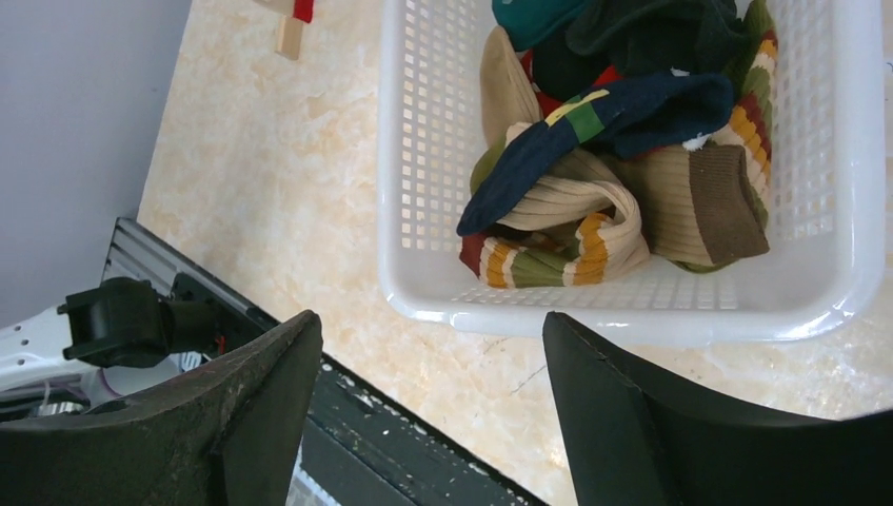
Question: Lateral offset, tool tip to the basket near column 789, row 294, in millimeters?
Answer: 162 right

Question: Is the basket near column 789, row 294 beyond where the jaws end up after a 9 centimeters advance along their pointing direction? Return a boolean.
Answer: False

